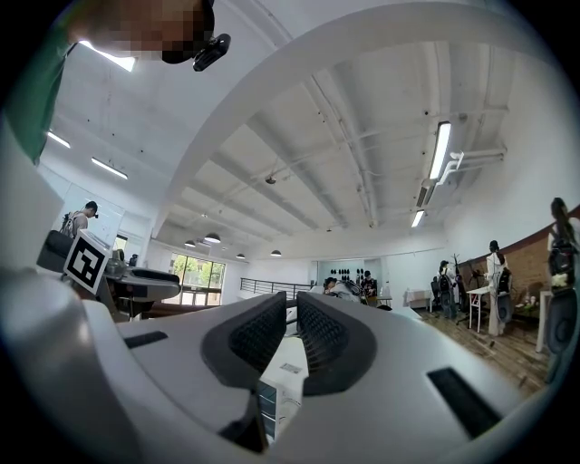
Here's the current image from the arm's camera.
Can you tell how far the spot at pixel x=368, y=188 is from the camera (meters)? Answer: Looks like 3.196 m.
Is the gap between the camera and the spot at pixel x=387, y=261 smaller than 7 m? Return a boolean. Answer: True
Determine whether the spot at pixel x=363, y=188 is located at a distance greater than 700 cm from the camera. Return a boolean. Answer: False
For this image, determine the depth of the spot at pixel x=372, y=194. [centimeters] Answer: Depth: 341.1 cm.
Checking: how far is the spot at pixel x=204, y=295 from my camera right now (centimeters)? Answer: Somewhere near 654.7 cm.
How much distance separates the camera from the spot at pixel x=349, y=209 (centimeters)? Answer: Close to 483.3 cm.
